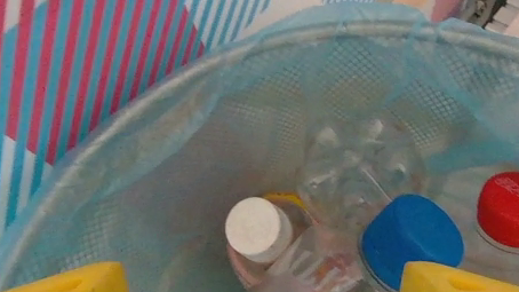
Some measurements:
If the arm picks up the blue cap at (x=412, y=241) and sets it down on the white cap at (x=257, y=230), is its sideways motion in the image leftward?
Answer: Yes
If the two objects were actually the same size, which would look smaller in the image, the blue cap at (x=412, y=241) or the white cap at (x=257, y=230)?
Answer: The white cap
Would a block dropped immediately to the image-left of the red cap at (x=518, y=208) crowd the space between the red cap at (x=518, y=208) and the blue cap at (x=412, y=241)?
Answer: Yes
Leaving out the nearer of the white cap at (x=257, y=230) and the blue cap at (x=412, y=241) to the camera, is the blue cap at (x=412, y=241) the one left?
Answer: No
